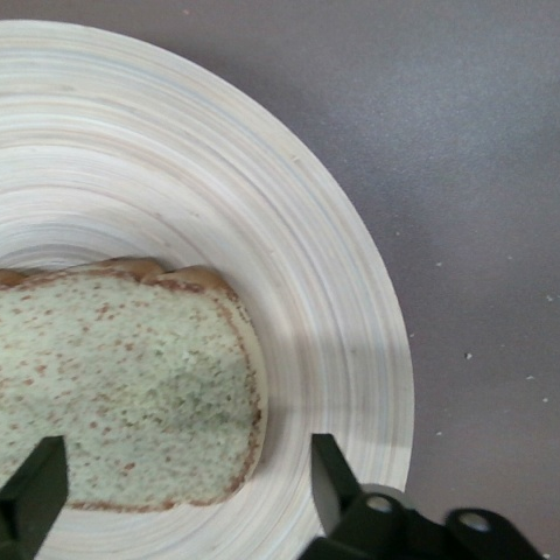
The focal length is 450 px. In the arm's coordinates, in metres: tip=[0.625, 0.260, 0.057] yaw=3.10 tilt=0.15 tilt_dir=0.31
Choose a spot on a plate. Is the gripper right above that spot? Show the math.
Plate: pixel (333, 267)
Going straight down, the gripper lands at: (199, 419)
Error right in the picture ≈ 0.051 m
Error up in the picture ≈ 0.062 m
Picture right, in the arm's axes = (cos(yaw), sin(yaw)) = (cos(3.10), sin(3.10)) = (-0.999, 0.042)
Picture up, in the arm's axes = (-sin(yaw), cos(yaw)) = (-0.042, -0.999)
Move = error right × picture right + error up × picture up = 0.051 × (-0.999, 0.042) + 0.062 × (-0.042, -0.999) = (-0.054, -0.060) m
New position = tip + move = (0.625, 0.260) + (-0.054, -0.060) = (0.571, 0.200) m
Distance to move = √((-0.054)² + (-0.060)²) = 0.081 m
Lined up (within 0.02 m)? 0.081 ≥ 0.02, so no
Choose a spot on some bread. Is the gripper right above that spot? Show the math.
Bread: pixel (98, 385)
Going straight down, the gripper lands at: (199, 419)
Error right in the picture ≈ -0.042 m
Error up in the picture ≈ 0.013 m
Picture right, in the arm's axes = (cos(yaw), sin(yaw)) = (cos(3.10), sin(3.10)) = (-0.999, 0.042)
Picture up, in the arm's axes = (-sin(yaw), cos(yaw)) = (-0.042, -0.999)
Move = error right × picture right + error up × picture up = -0.042 × (-0.999, 0.042) + 0.013 × (-0.042, -0.999) = (0.041, -0.015) m
New position = tip + move = (0.625, 0.260) + (0.041, -0.015) = (0.666, 0.245) m
Distance to move = √(0.041² + (-0.015)²) = 0.044 m
Lined up (within 0.02 m)? 0.044 ≥ 0.02, so no
